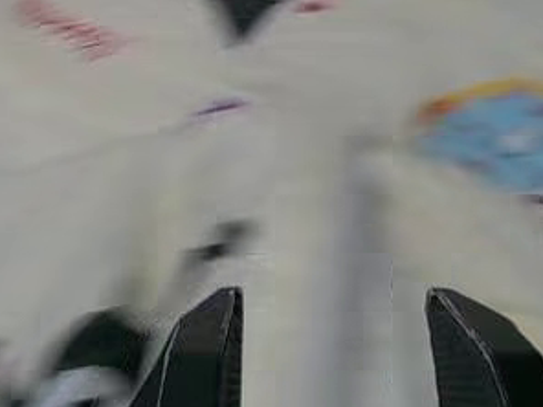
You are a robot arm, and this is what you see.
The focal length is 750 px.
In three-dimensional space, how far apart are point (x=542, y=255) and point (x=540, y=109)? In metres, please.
Somewhere around 0.140 m.
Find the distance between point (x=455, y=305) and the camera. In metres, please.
Roughly 0.109 m.
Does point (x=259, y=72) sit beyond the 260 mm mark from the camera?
Yes
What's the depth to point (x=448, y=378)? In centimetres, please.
Approximately 10.2 cm.
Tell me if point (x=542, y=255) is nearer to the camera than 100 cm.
Yes
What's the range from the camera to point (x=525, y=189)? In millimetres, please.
500 mm or so.
